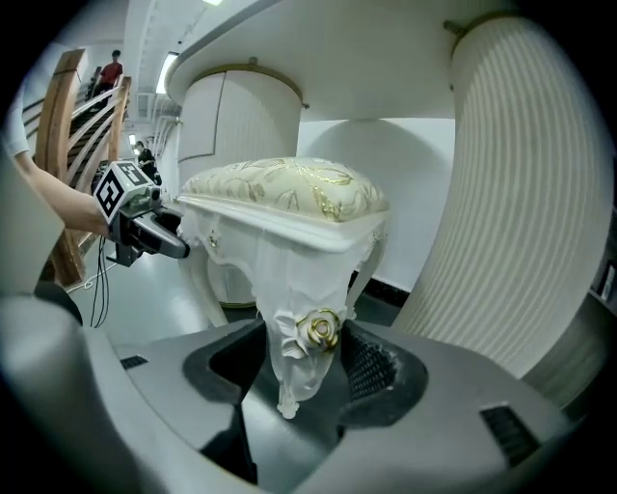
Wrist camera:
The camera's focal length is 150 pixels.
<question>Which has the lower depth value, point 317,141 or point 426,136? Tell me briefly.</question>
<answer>Looks like point 426,136.</answer>
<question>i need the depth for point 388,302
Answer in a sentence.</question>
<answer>It's roughly 0.58 metres from the lens.</answer>
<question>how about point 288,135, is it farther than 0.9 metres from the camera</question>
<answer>No</answer>
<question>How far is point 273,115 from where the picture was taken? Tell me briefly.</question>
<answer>Looks like 0.29 metres.</answer>
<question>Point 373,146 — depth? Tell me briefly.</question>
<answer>0.48 metres.</answer>
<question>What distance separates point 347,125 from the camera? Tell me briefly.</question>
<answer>Looks like 0.51 metres.</answer>
